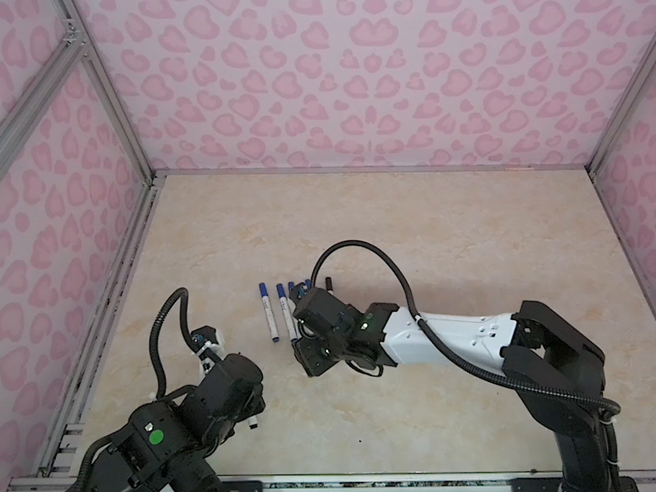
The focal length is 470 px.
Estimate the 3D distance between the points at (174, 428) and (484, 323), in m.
0.375
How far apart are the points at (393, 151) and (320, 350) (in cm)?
61.6
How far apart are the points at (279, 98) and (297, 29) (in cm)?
17.7
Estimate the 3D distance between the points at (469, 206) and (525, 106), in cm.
27.6
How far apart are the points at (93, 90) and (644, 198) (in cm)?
126.9
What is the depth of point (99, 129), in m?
1.064
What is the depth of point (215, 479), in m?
0.668
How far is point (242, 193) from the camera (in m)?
1.194
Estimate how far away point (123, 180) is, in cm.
116.7
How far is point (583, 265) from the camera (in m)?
1.047
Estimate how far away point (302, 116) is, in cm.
114.3
